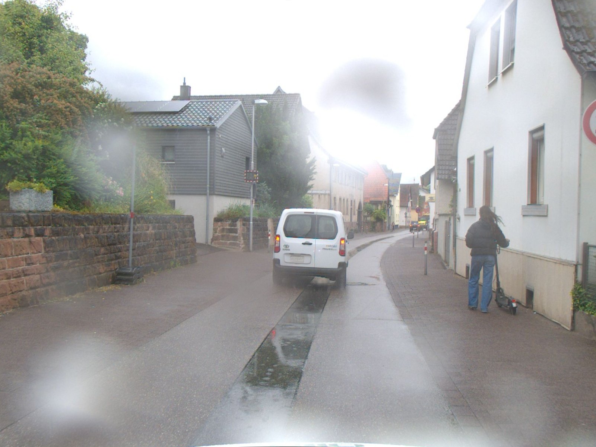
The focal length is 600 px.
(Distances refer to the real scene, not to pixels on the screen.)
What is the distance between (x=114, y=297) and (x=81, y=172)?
9.74 feet

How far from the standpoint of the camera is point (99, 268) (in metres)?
12.1

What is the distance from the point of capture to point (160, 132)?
26805 mm

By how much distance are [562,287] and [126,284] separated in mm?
8446

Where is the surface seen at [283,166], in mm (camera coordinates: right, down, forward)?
(-833, -3139, 34607)

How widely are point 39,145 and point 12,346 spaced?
18.7ft

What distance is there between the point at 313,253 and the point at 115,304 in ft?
16.1

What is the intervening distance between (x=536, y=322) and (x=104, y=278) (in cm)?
821

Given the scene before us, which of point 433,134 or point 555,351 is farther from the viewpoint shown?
point 433,134

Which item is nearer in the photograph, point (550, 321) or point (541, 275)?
point (550, 321)

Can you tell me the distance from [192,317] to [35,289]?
2.58 m

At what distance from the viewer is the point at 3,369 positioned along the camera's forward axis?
5915 mm

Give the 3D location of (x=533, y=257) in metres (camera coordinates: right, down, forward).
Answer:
(4.06, 0.55, 10.46)

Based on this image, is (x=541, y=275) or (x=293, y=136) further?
(x=293, y=136)

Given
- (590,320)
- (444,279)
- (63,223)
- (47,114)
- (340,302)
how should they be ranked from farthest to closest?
1. (444,279)
2. (47,114)
3. (340,302)
4. (63,223)
5. (590,320)

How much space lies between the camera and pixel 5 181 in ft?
38.1

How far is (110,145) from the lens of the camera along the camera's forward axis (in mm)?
15928

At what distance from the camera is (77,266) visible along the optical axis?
11133 mm

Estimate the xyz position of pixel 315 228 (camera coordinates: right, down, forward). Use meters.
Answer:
(0.41, 0.11, 13.82)

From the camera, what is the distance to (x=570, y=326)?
8.65 m

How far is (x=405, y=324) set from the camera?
9.27 metres

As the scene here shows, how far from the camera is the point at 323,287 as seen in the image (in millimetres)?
16655

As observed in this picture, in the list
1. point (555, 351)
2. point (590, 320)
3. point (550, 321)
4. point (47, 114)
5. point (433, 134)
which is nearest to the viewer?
point (555, 351)
